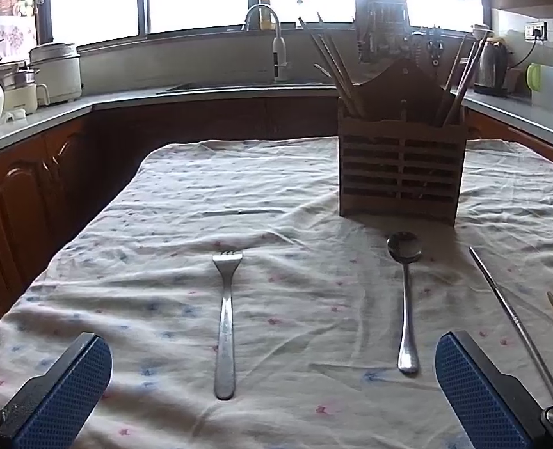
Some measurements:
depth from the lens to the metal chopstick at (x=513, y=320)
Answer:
270mm
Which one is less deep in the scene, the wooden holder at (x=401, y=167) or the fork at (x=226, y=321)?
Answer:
the fork
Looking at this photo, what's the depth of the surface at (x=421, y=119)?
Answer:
412mm
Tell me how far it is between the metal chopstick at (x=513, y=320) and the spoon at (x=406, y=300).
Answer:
94mm
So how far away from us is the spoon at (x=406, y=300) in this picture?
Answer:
307mm
